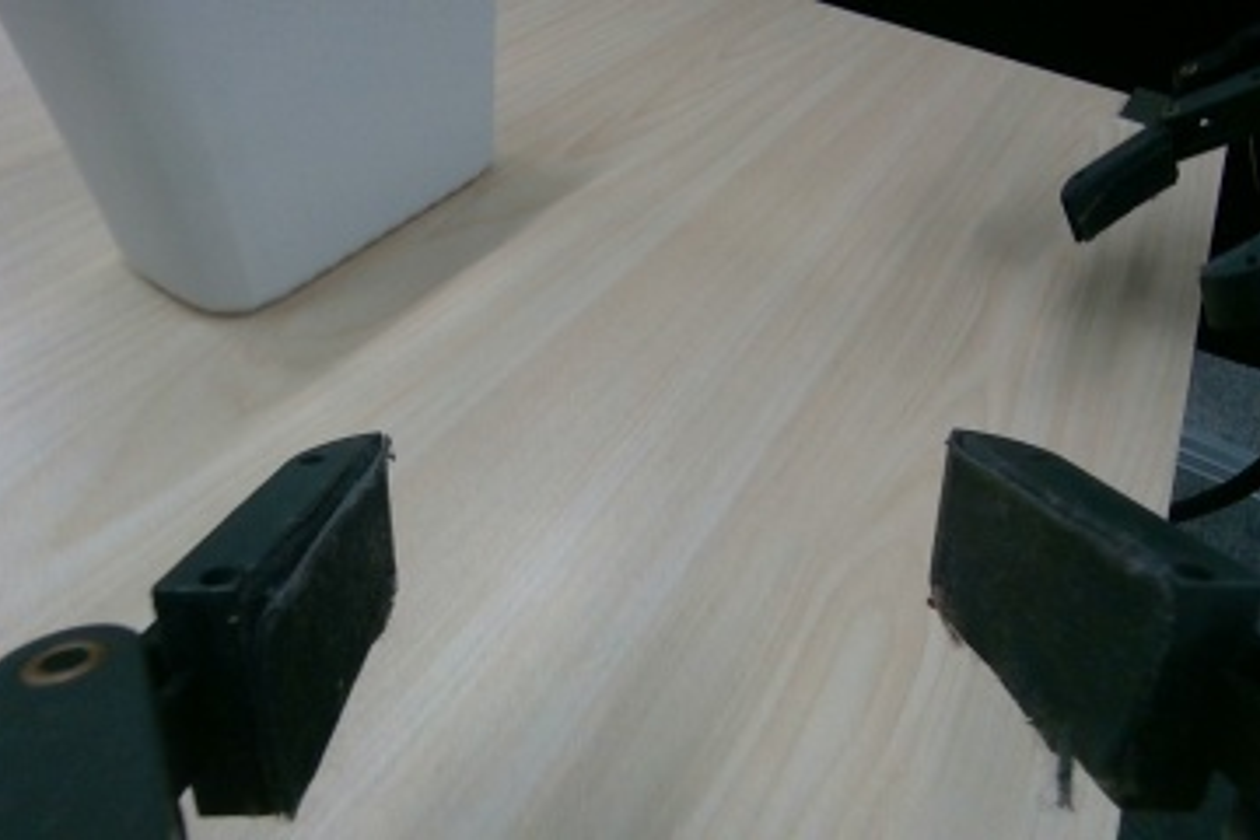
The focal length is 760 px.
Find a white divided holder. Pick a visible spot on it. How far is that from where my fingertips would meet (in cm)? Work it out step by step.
Where the fingertips would meet: pixel (670, 470), depth ≈ 11.4 cm
White divided holder: pixel (274, 124), depth ≈ 21.6 cm
Ahead = object depth - fingertip depth = 21.6 - 11.4 = 10.2 cm
Right of the fingertips ≈ -10.4 cm
Down from the fingertips ≈ -9.2 cm
Distance = √(ahead² + right² + down²) = √(10.2² + (-10.4)² + (-9.2)²) = 17.2 cm
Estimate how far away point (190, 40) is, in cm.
18.6
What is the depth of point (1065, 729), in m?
0.074
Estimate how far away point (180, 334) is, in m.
0.245
